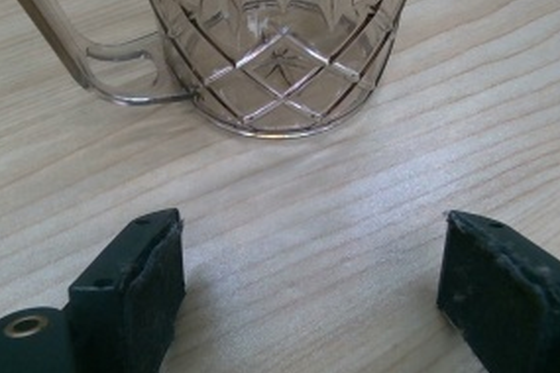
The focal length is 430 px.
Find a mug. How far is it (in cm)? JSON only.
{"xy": [266, 50], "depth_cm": 10.2}
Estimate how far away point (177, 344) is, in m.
0.100
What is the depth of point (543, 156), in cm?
12.6
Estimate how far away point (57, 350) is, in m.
0.058
